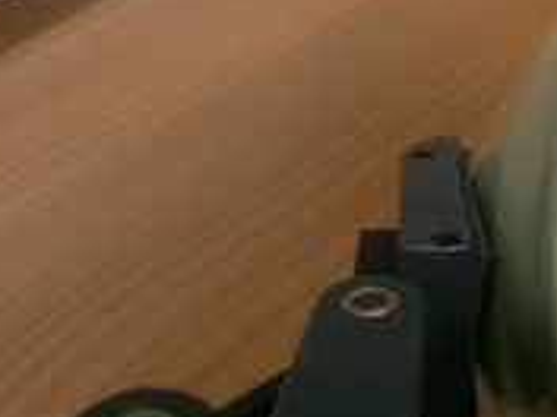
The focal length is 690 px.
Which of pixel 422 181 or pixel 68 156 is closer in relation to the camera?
pixel 422 181

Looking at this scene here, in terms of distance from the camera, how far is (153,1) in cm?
17.3

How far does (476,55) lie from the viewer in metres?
0.177

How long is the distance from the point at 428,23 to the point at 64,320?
4.43 inches

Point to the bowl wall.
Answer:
(539, 257)

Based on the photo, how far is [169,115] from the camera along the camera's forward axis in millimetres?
168

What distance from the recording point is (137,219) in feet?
0.535

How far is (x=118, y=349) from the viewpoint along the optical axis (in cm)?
15.8

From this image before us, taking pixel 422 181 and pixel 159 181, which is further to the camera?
pixel 159 181

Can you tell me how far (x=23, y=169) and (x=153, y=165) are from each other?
2.7 cm

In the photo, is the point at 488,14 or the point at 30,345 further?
the point at 488,14

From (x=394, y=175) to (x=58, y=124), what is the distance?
7.8cm

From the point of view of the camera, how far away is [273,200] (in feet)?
0.545

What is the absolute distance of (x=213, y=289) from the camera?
161 millimetres

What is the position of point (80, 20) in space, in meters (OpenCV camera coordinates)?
(-0.045, -0.044, 0.171)

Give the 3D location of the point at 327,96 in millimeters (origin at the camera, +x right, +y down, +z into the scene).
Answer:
(12, -28, 172)

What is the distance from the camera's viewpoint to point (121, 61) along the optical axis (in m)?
0.170

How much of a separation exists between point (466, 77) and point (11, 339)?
122 mm
